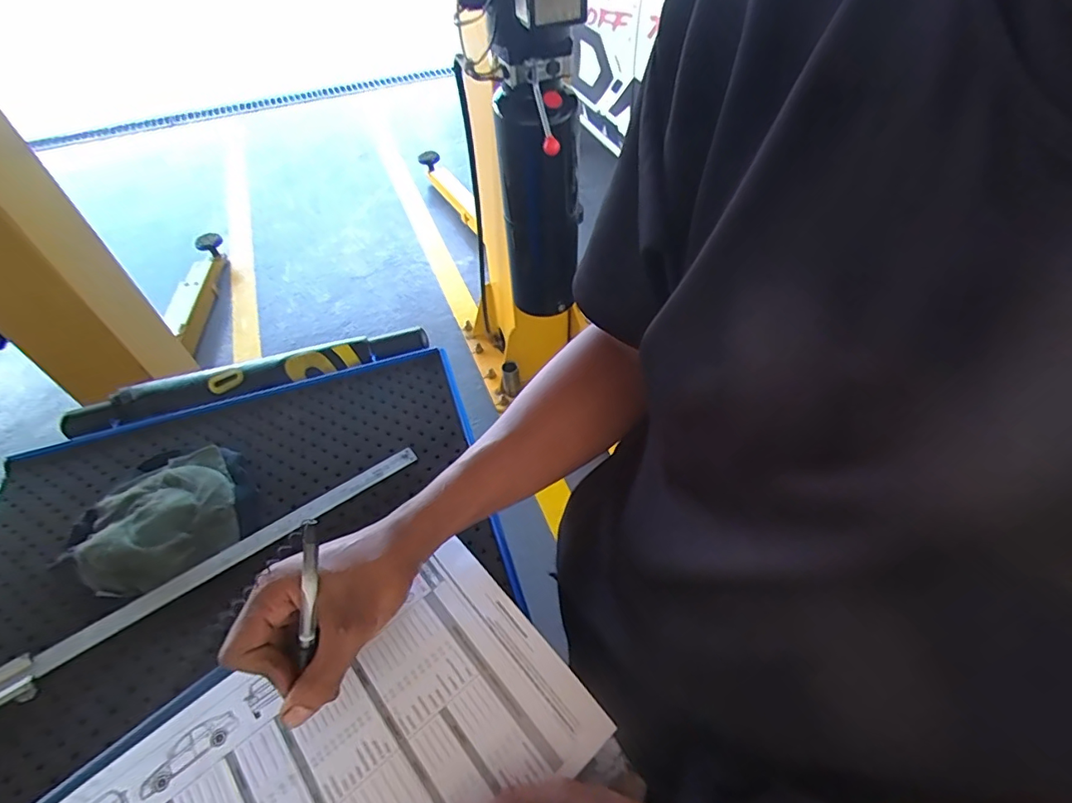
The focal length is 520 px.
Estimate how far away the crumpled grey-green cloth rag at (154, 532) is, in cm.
47.6
